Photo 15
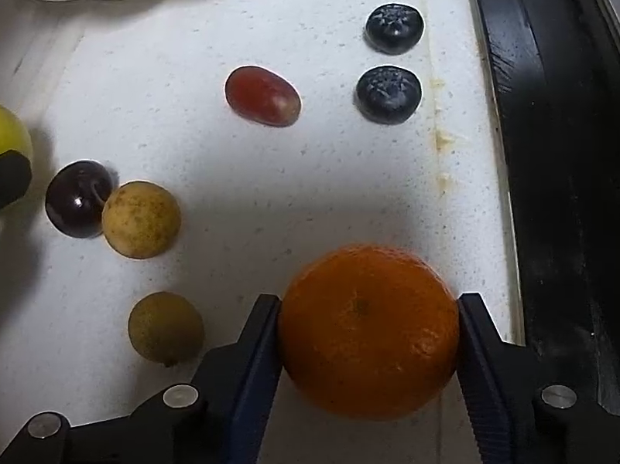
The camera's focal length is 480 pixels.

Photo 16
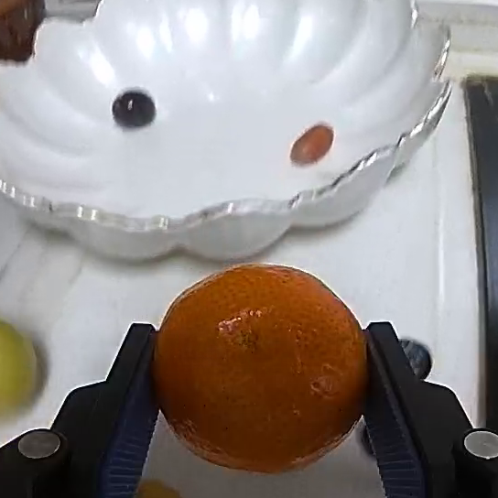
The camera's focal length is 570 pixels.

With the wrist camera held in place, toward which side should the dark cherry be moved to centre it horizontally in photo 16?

right

